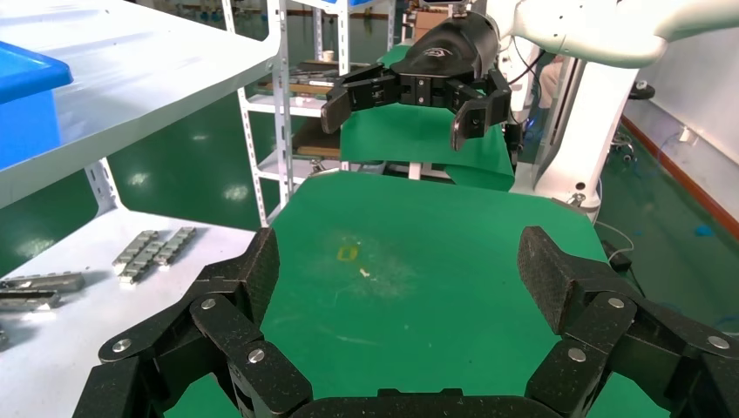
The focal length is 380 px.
the spot at pixel <558, 166>/the spot at pixel <77, 325> closer to camera = The spot at pixel <77, 325>
camera depth of the spot at pixel <639, 207> = 281 cm
closer to viewer the spot at pixel <647, 226> vs the spot at pixel <179, 274> = The spot at pixel <179, 274>
est. distance the spot at pixel <2, 292> to the spot at pixel <558, 166> = 201 cm
deeper object, the spot at pixel <207, 205> vs the spot at pixel <2, 292> = The spot at pixel <207, 205>
the spot at pixel <647, 226> → the spot at pixel <77, 325> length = 311 cm
